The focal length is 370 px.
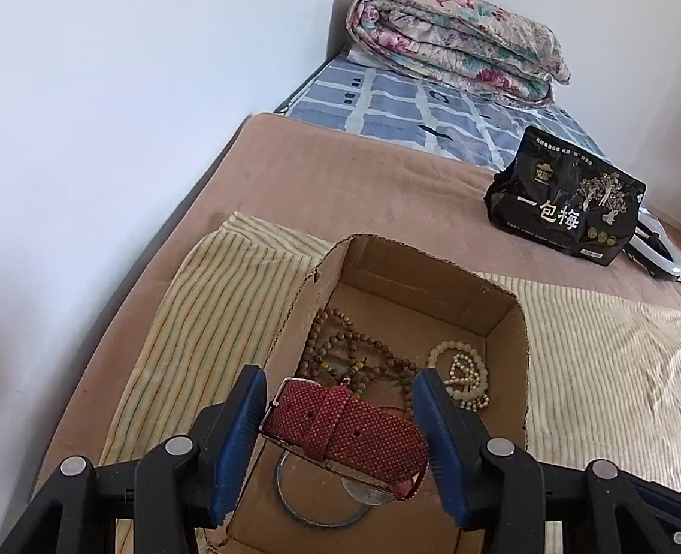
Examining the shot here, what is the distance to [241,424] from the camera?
0.295ft

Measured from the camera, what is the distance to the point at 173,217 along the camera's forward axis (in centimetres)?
40.4

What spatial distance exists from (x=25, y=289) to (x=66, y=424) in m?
0.106

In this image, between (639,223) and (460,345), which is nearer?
(460,345)

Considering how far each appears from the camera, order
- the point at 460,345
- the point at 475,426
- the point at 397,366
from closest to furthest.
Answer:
the point at 475,426, the point at 397,366, the point at 460,345

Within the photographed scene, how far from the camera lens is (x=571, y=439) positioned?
272 mm

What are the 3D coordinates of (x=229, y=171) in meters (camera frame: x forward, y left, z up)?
(0.453, 0.145, 0.138)

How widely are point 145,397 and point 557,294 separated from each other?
456mm

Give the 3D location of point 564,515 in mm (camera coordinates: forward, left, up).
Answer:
(61, -52, -55)

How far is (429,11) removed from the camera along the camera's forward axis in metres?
0.860

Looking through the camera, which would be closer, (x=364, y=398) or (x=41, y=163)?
(x=41, y=163)

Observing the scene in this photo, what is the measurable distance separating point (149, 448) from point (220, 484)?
196 mm

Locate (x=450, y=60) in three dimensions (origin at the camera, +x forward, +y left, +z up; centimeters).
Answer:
(97.6, -34.4, 67.4)

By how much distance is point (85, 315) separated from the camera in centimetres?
26.8

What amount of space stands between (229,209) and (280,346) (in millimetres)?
225

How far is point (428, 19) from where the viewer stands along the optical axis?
0.892 meters

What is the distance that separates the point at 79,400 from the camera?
0.734 feet

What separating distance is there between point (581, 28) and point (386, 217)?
157.5 centimetres

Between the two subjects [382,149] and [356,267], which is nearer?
[356,267]

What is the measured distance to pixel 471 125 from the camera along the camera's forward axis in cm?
79.7

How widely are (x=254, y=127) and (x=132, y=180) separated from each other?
27.4cm

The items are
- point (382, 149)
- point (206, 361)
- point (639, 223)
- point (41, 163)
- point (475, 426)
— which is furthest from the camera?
point (639, 223)

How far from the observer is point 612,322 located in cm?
39.1
